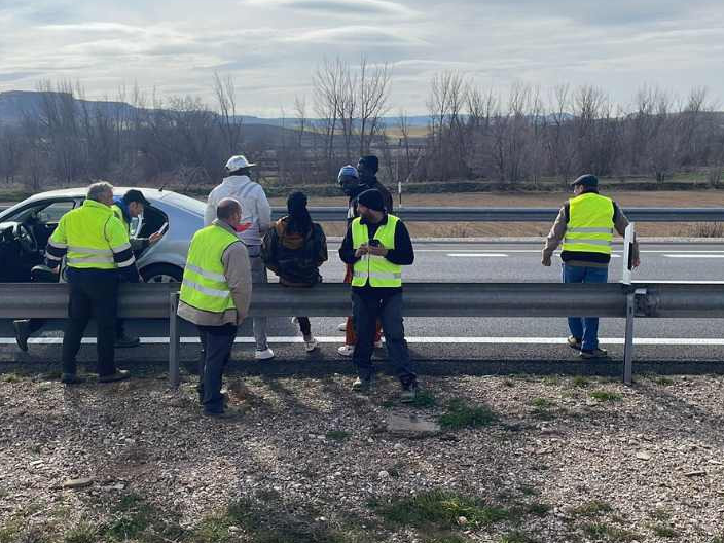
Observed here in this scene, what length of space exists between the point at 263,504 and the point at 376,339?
3400 millimetres

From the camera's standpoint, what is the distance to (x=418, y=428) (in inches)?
227

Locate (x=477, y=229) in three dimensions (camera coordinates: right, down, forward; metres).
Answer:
(3.30, -1.19, 23.65)

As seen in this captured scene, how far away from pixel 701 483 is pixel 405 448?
1.78 meters

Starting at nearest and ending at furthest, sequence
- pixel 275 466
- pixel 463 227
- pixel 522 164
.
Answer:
1. pixel 275 466
2. pixel 463 227
3. pixel 522 164

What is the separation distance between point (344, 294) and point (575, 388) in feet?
6.70

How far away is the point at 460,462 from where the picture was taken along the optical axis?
522 cm

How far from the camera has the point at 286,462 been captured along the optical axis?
17.0 ft

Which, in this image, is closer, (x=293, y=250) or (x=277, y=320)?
(x=293, y=250)

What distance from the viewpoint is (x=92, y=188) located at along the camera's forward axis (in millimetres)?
6822

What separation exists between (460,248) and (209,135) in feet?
158

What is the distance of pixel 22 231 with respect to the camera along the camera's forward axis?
8780mm

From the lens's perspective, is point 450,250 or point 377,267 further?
point 450,250

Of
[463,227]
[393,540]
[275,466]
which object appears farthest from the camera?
[463,227]

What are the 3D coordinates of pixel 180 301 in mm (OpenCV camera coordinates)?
(-1370, 229, 6221)

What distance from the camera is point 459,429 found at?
575 cm

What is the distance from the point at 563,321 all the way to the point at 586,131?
202 ft

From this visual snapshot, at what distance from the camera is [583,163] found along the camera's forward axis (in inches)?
2567

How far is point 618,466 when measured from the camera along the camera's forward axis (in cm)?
517

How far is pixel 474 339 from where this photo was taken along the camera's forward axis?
8400 mm

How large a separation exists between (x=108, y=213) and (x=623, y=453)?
432cm

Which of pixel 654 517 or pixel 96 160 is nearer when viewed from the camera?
pixel 654 517

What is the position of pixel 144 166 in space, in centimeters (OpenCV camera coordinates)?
(-1635, -793, 6168)
